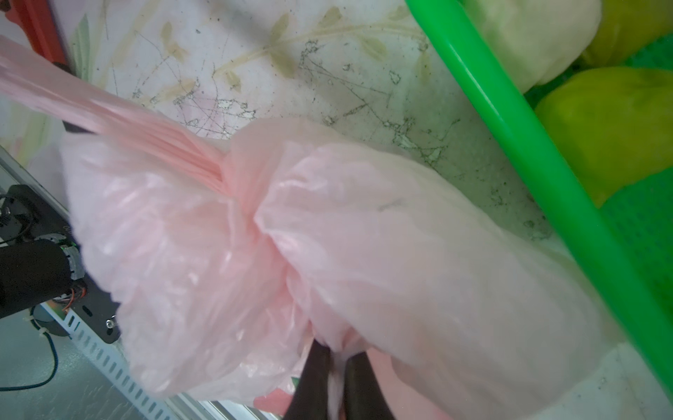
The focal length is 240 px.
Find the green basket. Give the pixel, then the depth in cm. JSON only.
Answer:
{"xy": [528, 163], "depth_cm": 9.8}

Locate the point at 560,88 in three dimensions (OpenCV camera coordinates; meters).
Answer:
(0.135, -0.065, 0.140)

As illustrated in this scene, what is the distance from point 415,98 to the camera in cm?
19.0

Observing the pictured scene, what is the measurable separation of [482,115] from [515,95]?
0.046 ft

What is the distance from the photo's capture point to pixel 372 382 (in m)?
0.07

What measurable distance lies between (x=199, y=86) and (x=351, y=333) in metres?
0.24

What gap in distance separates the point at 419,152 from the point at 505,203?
3.04 inches

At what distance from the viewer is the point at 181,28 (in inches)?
8.63

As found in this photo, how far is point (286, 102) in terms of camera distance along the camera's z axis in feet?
0.69

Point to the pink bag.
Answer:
(364, 236)

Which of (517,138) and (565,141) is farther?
(565,141)

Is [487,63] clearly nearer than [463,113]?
Yes

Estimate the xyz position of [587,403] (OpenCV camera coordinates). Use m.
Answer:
(0.212, 0.153, 0.195)

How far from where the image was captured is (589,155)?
124mm

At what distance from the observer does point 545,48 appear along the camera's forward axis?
12.0cm

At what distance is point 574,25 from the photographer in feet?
0.38

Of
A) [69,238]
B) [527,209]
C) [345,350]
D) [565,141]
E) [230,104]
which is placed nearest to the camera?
[345,350]

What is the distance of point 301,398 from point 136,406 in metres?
0.37

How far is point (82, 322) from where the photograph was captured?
28.1 cm
